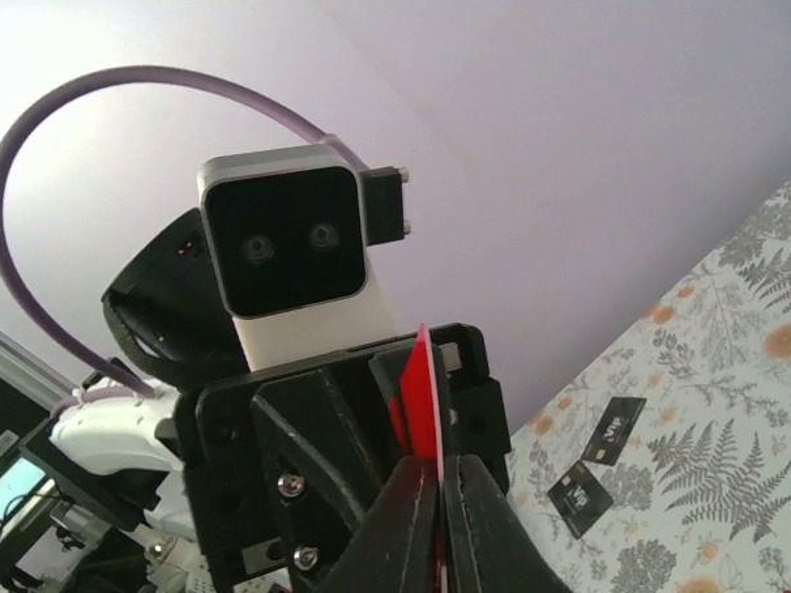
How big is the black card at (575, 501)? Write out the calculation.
Actual span ~ 5.3 cm
Endpoints: (561, 516), (597, 480)
Span in pixels = sqrt((597 - 561)**2 + (516 - 480)**2) = 51 px
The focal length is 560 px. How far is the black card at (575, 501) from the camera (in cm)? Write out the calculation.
Depth = focal length * actual span / span in pixels = 560 * 5.3 / 51 = 58.2 cm
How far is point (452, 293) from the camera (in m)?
0.73
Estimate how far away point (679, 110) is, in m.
0.69
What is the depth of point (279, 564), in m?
0.17
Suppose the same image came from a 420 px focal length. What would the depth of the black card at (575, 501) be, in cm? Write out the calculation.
Depth = focal length * actual span / span in pixels = 420 * 5.3 / 51 = 43.6 cm
